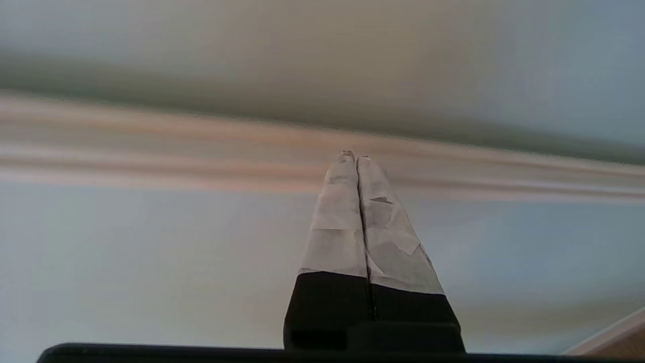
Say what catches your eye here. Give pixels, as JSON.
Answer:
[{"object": "pale frame rail", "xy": [201, 161]}]

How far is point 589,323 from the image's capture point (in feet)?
1.641
